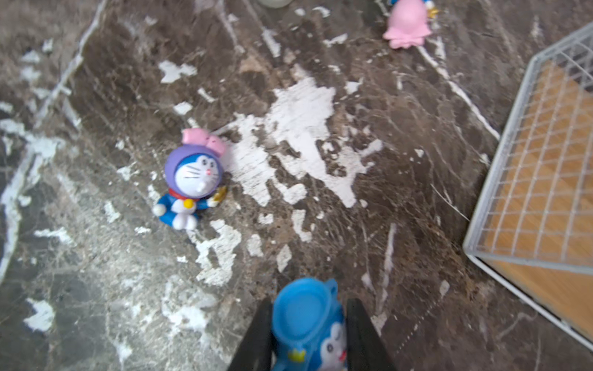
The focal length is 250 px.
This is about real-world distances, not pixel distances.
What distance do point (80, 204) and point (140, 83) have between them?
0.244ft

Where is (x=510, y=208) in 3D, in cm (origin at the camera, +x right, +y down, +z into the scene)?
(15.9, 1.6, 17.4)

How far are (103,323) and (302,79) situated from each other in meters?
0.181

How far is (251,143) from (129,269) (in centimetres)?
9.7

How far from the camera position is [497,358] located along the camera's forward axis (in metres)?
0.179

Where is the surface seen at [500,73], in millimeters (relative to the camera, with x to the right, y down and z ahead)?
(189, -96, 213)

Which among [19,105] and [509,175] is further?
[509,175]

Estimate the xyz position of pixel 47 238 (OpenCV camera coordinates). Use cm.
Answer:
(-13.3, 2.6, 14.1)

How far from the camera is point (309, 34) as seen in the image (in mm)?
182

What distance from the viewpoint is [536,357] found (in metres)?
0.185

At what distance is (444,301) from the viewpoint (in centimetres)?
17.7

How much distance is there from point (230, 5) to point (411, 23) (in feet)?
0.440

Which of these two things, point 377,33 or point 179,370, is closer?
point 179,370

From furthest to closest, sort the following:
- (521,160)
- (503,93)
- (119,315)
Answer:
(503,93)
(521,160)
(119,315)

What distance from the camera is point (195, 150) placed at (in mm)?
133

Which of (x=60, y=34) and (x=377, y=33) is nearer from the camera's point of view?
(x=60, y=34)

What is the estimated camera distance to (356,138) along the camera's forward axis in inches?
7.06

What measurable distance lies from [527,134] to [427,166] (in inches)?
3.58

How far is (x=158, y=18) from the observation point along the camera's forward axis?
16.4 cm

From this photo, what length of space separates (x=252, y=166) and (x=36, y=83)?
0.427 feet

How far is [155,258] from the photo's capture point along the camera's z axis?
0.486ft

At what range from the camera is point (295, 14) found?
18.2 cm

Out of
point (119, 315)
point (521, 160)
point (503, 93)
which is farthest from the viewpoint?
point (503, 93)
